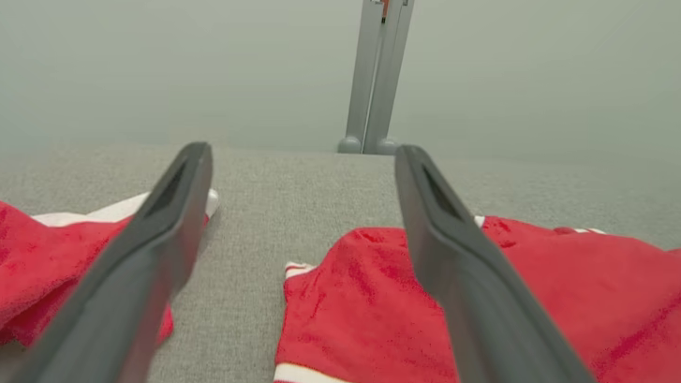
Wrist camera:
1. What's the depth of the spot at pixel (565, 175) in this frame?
It's about 485 mm away.
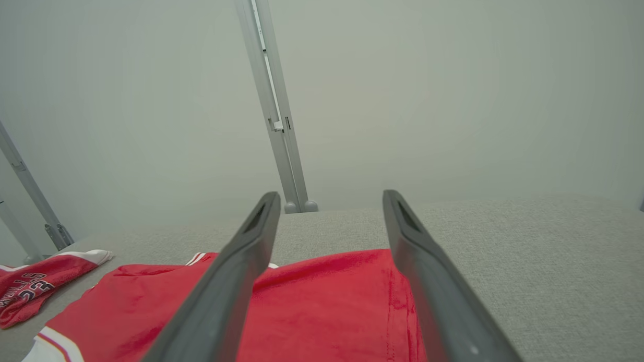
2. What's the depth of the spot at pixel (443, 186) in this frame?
It's about 704 mm away.
